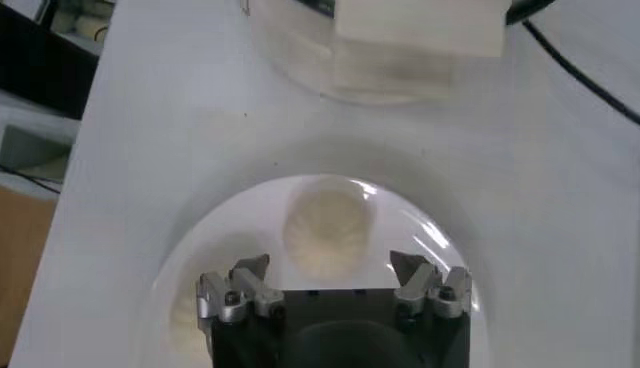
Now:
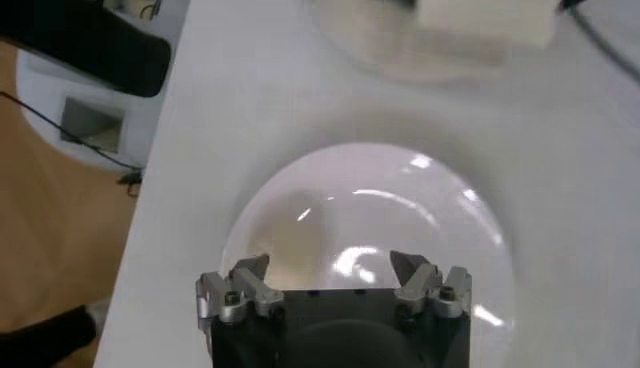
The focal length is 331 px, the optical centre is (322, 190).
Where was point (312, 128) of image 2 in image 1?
[254, 158]
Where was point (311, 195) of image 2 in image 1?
[252, 233]
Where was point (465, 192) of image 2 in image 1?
[423, 225]
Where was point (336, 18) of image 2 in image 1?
[278, 39]
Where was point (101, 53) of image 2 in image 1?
[42, 78]
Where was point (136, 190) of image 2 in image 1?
hidden
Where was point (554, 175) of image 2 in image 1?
[518, 201]
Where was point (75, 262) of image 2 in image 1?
[18, 305]
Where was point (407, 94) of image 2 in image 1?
[358, 118]
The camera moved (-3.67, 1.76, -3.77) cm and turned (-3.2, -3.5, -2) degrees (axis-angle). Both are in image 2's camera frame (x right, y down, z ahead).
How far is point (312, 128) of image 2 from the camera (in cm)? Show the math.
Same point in image 1: (254, 158)
Lens distortion: small
Without the rotation = (254, 158) rotated by (3.2, 3.5, 2) degrees = (276, 138)
Parallax in x = 276 - 312 = -36 px
Pixels from centre = 276 - 322 = -46 px
Depth = (focal length * move right - pixels from centre * move ahead) / parallax = (331 * (-3.67) - (-46) * (-3.77)) / (-36) = (-1214.77 - 173.42) / (-36) = -1388.19 / (-36) = 38.6 cm
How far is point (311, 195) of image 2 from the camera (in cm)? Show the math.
Same point in image 1: (252, 233)
Lens distortion: small
Without the rotation = (252, 233) rotated by (3.2, 3.5, 2) degrees = (272, 212)
Parallax in x = 272 - 311 = -39 px
Pixels from centre = 272 - 322 = -50 px
Depth = (focal length * move right - pixels from centre * move ahead) / parallax = (331 * (-3.67) - (-50) * (-3.77)) / (-39) = (-1214.77 - 188.5) / (-39) = -1403.27 / (-39) = 36.0 cm
